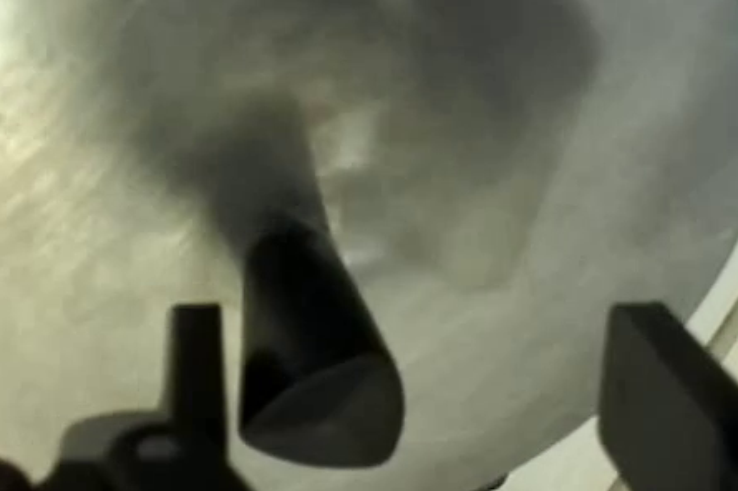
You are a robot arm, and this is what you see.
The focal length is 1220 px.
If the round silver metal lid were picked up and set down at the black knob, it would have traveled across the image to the right.
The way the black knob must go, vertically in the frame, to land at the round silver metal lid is up.
